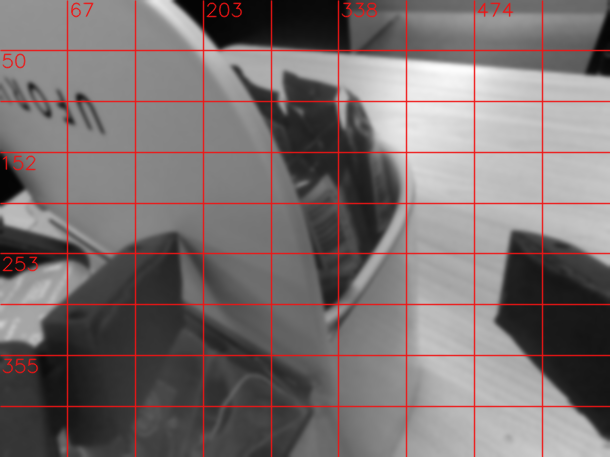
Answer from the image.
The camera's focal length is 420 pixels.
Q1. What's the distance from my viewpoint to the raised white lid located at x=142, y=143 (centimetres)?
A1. 7.9

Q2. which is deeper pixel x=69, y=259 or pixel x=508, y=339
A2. pixel x=508, y=339

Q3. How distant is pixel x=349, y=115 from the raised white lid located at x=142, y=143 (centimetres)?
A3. 6.2

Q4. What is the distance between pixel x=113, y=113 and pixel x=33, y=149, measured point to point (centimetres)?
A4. 7.2

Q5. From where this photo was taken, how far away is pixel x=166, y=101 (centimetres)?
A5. 6.7

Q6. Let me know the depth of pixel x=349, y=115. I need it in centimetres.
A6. 11.9

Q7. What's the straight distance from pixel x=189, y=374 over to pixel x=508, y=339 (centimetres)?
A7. 17.0

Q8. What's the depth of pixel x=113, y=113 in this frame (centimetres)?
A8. 7.9

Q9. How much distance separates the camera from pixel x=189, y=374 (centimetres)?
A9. 13.0

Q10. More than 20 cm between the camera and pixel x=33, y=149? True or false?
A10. false

